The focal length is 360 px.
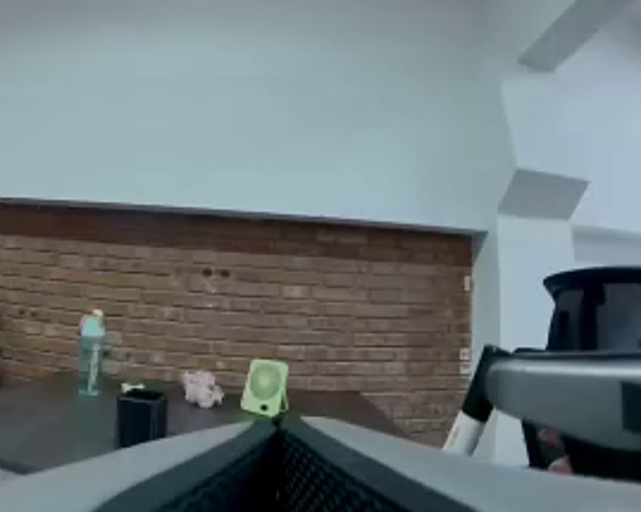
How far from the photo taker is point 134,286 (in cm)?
135.5

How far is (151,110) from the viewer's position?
4.367 ft

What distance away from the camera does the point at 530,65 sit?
1.46 meters

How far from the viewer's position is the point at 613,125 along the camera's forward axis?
1.66 metres

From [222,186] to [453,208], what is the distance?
95.9cm

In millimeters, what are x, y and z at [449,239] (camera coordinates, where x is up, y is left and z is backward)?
(75, -593, -1618)

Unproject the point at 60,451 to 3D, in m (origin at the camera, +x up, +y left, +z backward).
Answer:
(-0.411, 0.524, -0.579)

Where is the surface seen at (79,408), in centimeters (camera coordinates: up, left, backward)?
(-44.2, 67.4, -84.8)

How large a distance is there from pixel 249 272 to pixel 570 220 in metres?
1.50

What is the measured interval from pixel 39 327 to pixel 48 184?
0.61 m

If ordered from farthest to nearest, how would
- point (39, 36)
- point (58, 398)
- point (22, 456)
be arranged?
point (39, 36) > point (58, 398) > point (22, 456)

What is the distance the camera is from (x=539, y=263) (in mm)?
1459

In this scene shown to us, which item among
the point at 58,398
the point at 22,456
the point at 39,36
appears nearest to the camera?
the point at 22,456

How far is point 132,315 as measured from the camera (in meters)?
1.34

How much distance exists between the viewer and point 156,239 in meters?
1.40

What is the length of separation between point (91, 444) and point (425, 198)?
140.5cm

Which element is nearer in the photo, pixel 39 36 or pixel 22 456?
pixel 22 456

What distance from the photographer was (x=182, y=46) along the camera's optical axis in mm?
1394

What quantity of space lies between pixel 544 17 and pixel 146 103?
1.75 m

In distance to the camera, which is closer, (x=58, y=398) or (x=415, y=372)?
(x=58, y=398)

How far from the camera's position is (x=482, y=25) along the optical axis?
5.519 feet

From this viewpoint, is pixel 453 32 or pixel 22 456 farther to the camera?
pixel 453 32

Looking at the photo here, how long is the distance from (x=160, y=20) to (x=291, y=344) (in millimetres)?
1602
